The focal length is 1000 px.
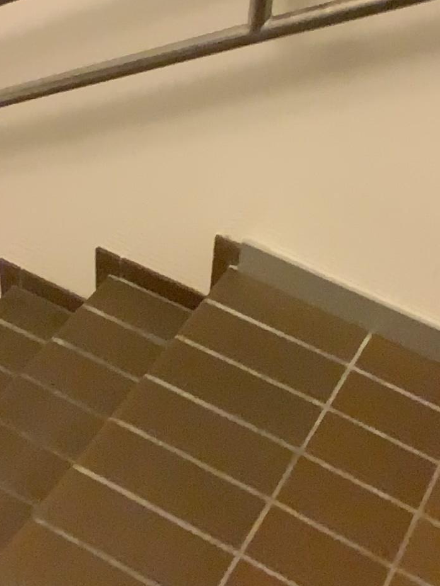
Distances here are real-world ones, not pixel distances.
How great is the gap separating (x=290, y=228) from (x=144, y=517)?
57cm

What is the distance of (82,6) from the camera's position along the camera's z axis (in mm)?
1707

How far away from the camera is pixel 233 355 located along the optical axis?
1.80 meters

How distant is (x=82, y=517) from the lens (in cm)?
155

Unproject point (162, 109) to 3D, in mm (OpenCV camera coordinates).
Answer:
(-103, -328, 1779)

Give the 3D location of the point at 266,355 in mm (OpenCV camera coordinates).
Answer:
(84, 111, 1795)

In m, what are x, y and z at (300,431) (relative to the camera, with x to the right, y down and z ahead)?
(0.13, 0.23, 1.68)

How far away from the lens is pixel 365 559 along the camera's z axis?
5.03 feet

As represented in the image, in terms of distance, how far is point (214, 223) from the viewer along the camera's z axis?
1884 mm

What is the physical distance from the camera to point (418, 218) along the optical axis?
163 centimetres

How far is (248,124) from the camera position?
1694 millimetres

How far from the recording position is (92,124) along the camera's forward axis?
6.22 ft

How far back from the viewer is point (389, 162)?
1586 millimetres
